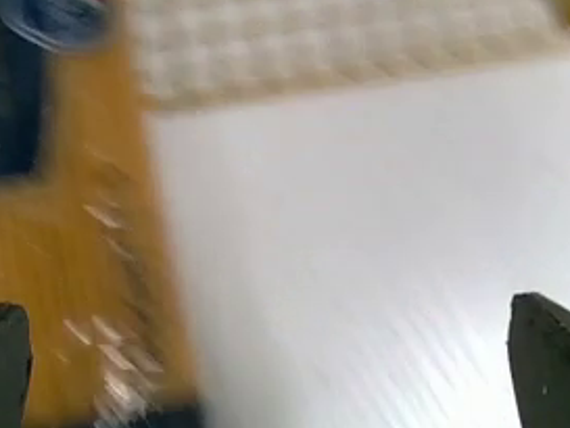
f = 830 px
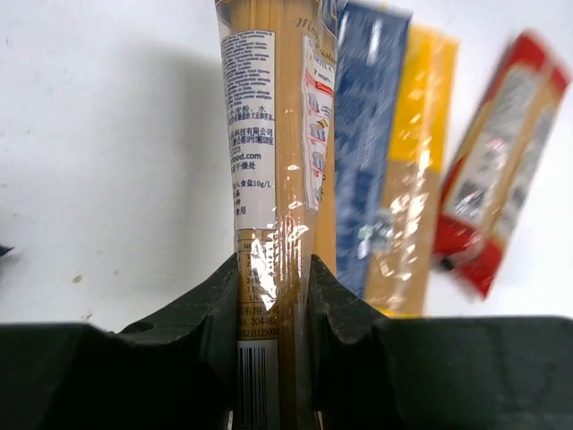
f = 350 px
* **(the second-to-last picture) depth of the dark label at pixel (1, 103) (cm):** 23
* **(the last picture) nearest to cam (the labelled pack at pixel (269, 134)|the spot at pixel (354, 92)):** labelled pack at pixel (269, 134)
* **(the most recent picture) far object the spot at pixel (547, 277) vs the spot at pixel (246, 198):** spot at pixel (547, 277)
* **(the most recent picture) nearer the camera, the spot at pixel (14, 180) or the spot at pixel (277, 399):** spot at pixel (277, 399)
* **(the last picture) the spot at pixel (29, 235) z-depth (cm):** 24
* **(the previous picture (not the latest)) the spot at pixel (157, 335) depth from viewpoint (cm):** 22
